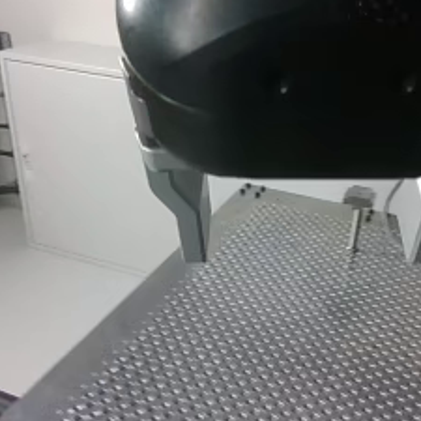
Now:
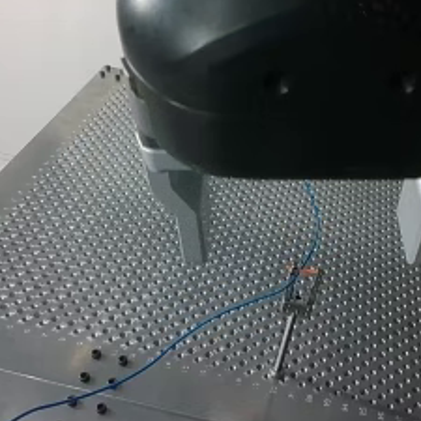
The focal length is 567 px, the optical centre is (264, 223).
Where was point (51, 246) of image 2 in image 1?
[176, 377]
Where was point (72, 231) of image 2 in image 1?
[200, 358]
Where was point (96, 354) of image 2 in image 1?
out of view
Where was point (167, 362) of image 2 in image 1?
out of view
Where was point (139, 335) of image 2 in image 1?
out of view
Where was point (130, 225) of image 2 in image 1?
[266, 358]
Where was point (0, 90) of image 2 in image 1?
[143, 210]
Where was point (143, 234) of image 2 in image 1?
[281, 370]
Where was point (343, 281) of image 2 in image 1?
out of view
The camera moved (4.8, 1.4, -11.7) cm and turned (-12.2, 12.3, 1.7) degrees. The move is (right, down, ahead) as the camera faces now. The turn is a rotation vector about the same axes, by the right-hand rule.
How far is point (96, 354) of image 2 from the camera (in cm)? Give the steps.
Same point in image 1: out of view, so can't triangulate
Depth by eye: about 62.1 cm
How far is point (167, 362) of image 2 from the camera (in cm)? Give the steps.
Same point in image 1: out of view, so can't triangulate
Depth by eye: about 63.0 cm
